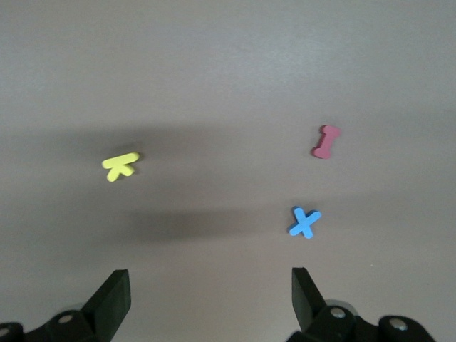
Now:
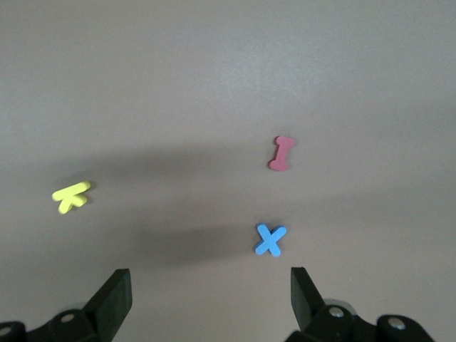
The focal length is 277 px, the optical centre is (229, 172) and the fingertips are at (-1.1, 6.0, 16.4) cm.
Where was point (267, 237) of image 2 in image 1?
[302, 219]
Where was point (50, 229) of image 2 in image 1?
[97, 195]
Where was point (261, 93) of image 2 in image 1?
[314, 82]
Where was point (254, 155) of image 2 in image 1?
[299, 141]
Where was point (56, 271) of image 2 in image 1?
[99, 235]
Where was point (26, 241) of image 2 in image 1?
[73, 205]
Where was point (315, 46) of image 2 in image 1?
[371, 40]
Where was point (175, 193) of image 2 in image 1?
[220, 171]
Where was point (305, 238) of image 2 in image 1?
[336, 224]
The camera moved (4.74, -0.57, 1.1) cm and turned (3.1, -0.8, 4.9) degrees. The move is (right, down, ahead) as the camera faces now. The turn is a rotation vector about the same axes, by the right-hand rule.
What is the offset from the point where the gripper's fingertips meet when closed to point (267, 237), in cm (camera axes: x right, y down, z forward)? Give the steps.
Match in image 1: (302, 219)
Lens distortion: small
With the camera's turn undone = (302, 219) rotated by (-3.1, 0.8, -4.9) degrees = (311, 228)
Disparity in x = 311 − 267 = 44 px
Pixels from centre = 311 − 229 = 82 px
Depth = (focal length × move right − pixels from centre × move ahead) / disparity = (277 × 4.74 − 82 × 1.1) / 44 = (1312.98 − 90.2) / 44 = 1222.78 / 44 = 27.8 cm
Right of the camera = (x − centre x) × depth / focal length = (267 − 229) × 27.8 / 277 = 3.8 cm
Down from the camera = (y − centre y) × depth / focal length = (237 − 172) × 27.8 / 277 = 6.5 cm
From the fingertips = (right, down, depth) − fingertips = (3.8, 6.5, 27.8) − (-1.1, 6.0, 16.4) = (4.9, 0.5, 11.4) cm
Between the fingers? no
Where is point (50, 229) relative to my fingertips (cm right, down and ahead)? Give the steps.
Match in image 1: (97, 195)
Lens distortion: small
With the camera's turn undone = (97, 195) rotated by (-3.1, 0.8, -4.9) degrees = (104, 221)
Disparity in x = 104 − 50 = 54 px
Pixels from centre = 104 − 229 = -125 px
Depth = (focal length × move right − pixels from centre × move ahead) / disparity = (277 × 4.74 − (-125) × 1.1) / 54 = (1312.98 − (-137.5)) / 54 = 1450.48 / 54 = 26.9 cm
Right of the camera ≈ -17.6 cm
Down from the camera ≈ 5.7 cm
From the fingertips = (right, down, depth) − fingertips = (-17.6, 5.7, 26.9) − (-1.1, 6.0, 16.4) = (-16.5, -0.3, 10.5) cm
Between the fingers? no
